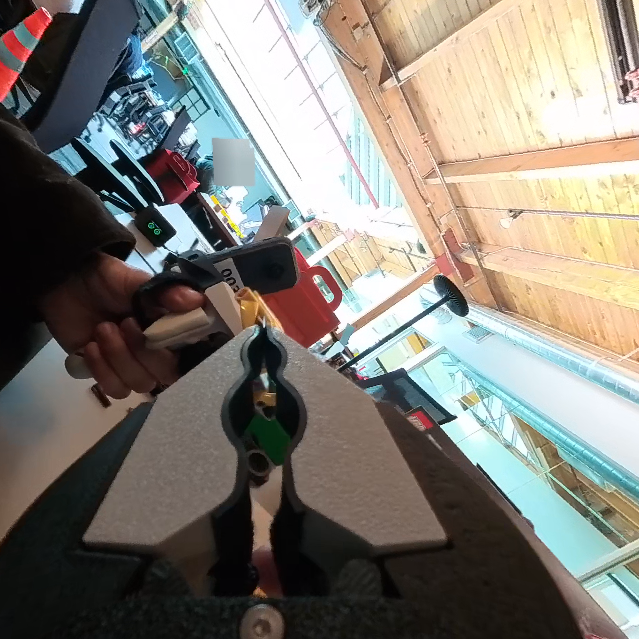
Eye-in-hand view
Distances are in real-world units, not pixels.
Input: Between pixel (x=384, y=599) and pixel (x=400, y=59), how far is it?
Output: 577.1 centimeters
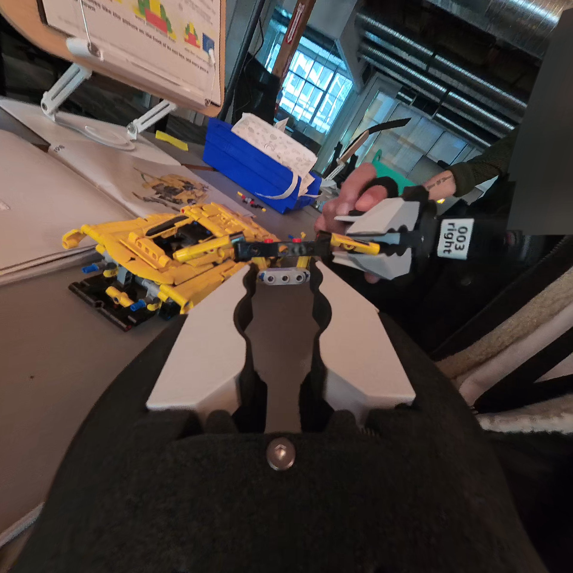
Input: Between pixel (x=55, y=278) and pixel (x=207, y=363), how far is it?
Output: 20.5 centimeters
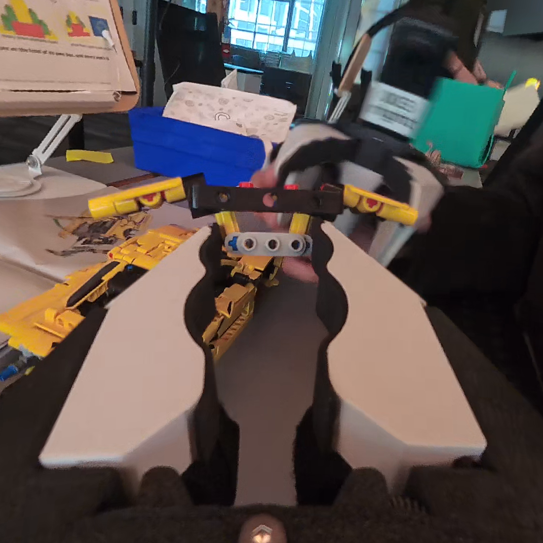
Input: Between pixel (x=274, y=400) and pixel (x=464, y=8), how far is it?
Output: 28.1 centimeters
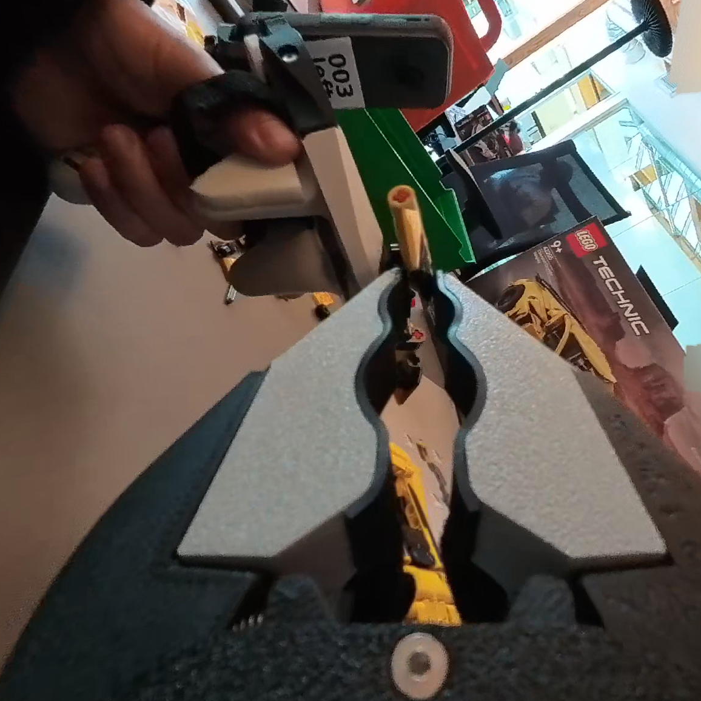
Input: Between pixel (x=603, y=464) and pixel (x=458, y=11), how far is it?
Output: 108.7 centimeters
